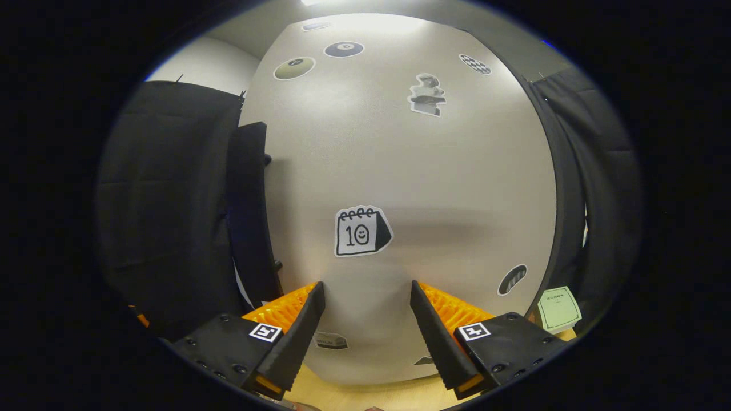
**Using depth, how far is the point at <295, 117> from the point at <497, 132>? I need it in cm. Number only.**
19.9

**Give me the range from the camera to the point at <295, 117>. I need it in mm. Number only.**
140

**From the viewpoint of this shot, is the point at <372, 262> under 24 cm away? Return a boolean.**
True

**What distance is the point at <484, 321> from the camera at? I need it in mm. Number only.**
64

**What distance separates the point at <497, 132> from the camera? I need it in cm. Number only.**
13.5

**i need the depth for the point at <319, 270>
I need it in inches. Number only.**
5.8

